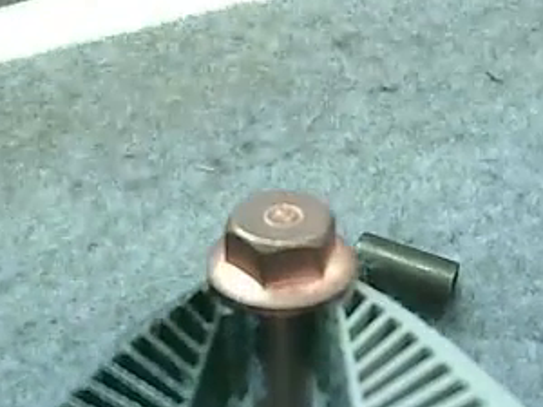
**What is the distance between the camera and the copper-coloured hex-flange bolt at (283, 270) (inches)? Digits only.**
4.2

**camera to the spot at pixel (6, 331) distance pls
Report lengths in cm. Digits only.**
28.9

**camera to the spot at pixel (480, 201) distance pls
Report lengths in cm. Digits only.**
29.2

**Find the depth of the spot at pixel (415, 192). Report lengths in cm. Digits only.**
29.7

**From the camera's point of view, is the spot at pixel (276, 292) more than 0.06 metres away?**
Yes

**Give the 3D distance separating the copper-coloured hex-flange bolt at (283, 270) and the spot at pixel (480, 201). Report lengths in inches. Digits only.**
7.9

